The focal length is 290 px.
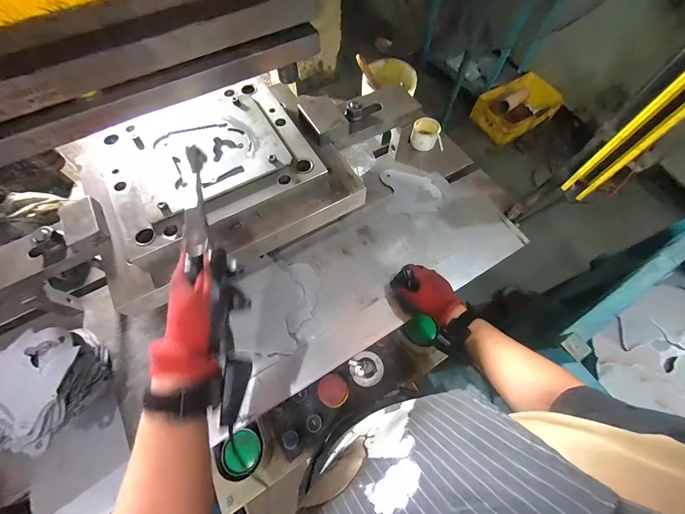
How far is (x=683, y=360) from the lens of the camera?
65.5 centimetres

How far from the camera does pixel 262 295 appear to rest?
564 millimetres

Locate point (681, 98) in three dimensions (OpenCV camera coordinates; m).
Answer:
(0.511, -0.239, 0.438)

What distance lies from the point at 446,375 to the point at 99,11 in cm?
67.5

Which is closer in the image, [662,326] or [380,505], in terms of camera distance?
[380,505]

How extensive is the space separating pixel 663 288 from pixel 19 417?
129.2cm

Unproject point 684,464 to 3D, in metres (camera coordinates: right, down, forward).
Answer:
(0.192, 0.116, 0.163)

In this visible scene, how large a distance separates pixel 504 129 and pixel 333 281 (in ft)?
6.957

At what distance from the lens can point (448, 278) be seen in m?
0.618

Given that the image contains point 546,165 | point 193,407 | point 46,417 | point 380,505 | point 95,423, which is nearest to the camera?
point 380,505

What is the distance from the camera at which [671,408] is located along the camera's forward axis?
622 millimetres

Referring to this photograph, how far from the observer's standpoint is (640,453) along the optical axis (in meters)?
0.179

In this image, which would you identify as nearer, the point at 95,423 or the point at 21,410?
the point at 21,410

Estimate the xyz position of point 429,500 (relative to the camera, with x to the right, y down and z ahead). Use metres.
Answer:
(0.064, 0.178, 0.213)

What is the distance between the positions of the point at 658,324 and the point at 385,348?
0.666 m

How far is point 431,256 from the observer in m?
0.636

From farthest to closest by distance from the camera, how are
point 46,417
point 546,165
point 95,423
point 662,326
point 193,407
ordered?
point 546,165
point 662,326
point 95,423
point 46,417
point 193,407

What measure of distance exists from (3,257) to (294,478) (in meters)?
0.624

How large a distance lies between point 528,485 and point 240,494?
0.531 meters

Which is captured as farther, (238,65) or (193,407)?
(238,65)

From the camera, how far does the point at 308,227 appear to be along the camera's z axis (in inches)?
21.08

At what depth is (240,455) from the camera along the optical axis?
573 mm

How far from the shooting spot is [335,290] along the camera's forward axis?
59.3 centimetres
